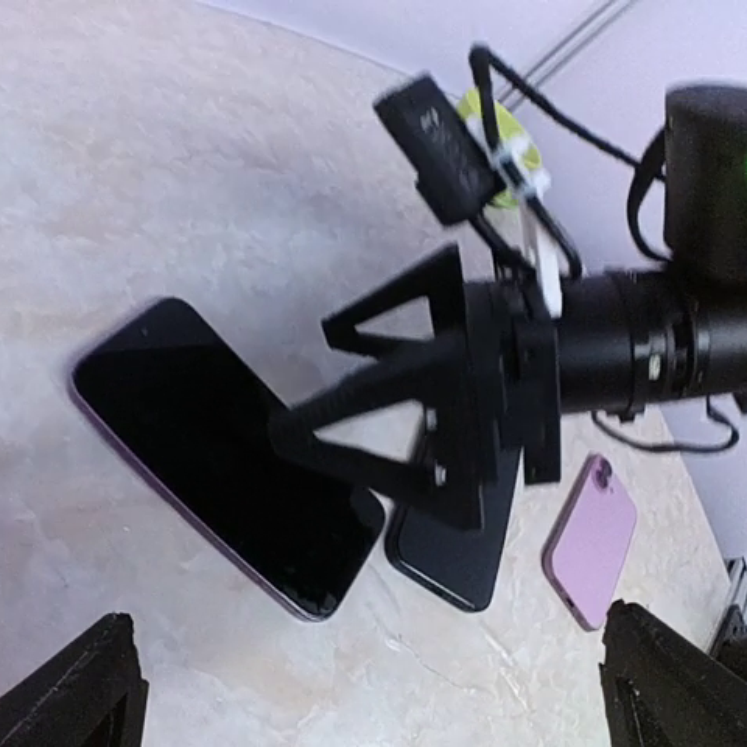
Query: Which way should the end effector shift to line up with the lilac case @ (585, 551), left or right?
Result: Right!
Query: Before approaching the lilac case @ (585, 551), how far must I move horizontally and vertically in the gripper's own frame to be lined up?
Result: To center the lilac case @ (585, 551) on the tool axis, the gripper moves 6.0 inches to the right and 6.9 inches down.
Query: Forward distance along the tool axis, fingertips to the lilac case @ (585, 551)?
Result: Roughly 7.6 inches ahead of the tips.
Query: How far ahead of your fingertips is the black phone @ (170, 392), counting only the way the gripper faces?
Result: 5.1 inches more.
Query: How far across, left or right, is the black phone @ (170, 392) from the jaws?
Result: For the black phone @ (170, 392): 3.2 inches to the left.
